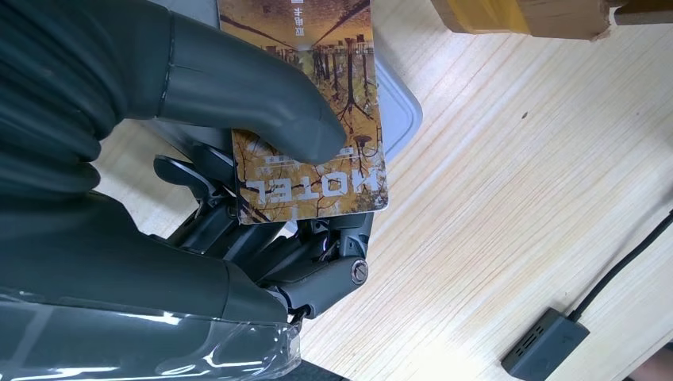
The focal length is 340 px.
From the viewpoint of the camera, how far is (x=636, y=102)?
8.47 inches

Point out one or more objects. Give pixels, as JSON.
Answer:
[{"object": "pale grey reader", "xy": [401, 111]}]

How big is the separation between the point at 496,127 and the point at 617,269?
174mm

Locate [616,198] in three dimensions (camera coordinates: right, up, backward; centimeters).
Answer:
(20.0, -0.3, -24.1)

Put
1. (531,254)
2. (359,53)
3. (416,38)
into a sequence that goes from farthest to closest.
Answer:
(531,254), (416,38), (359,53)

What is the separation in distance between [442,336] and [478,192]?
0.118m

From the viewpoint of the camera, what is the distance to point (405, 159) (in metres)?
0.202

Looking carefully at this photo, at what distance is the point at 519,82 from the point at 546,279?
0.506 ft

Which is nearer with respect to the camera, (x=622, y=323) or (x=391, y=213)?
(x=391, y=213)

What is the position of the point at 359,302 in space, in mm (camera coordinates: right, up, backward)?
(17, -73, -231)

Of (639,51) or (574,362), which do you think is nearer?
(639,51)

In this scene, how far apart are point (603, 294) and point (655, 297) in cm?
5.7

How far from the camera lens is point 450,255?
23.1cm

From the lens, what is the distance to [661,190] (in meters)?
0.246

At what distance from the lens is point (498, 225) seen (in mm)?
231

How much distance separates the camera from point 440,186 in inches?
8.35

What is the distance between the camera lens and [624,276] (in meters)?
0.275

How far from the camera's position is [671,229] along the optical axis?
261 millimetres
